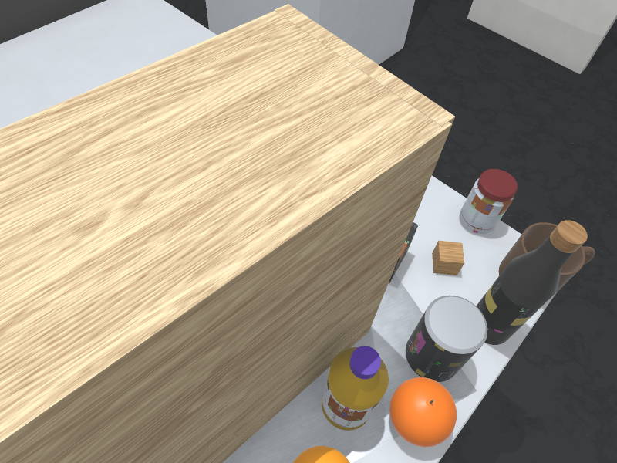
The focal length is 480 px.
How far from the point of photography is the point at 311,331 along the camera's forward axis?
0.454 meters

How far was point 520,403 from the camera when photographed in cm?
124.3

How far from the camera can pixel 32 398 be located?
22.5cm

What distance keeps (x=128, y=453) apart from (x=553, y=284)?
18.19 inches

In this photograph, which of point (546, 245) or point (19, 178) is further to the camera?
point (546, 245)

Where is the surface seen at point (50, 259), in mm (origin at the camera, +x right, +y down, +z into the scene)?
(-145, 16, 268)

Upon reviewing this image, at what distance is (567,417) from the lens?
48.34 inches

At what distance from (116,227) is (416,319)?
49.3 centimetres

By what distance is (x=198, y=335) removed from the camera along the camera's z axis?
285mm

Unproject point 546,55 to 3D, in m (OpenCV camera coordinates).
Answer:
(1.059, -0.784, 2.126)

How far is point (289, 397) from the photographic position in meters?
0.583

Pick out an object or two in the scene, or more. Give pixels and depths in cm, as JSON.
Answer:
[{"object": "bottle", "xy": [528, 282], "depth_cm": 54.4}, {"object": "jar", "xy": [488, 201], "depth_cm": 70.8}, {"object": "can", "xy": [446, 338], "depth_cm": 54.6}]

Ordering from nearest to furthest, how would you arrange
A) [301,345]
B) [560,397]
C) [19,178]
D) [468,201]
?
[19,178]
[301,345]
[468,201]
[560,397]

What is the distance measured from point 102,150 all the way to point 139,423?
0.591 ft

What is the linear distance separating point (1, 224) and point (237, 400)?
9.77 inches

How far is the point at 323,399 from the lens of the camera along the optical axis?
1.897ft

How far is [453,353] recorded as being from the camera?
541 mm

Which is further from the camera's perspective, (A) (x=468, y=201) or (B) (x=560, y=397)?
(B) (x=560, y=397)
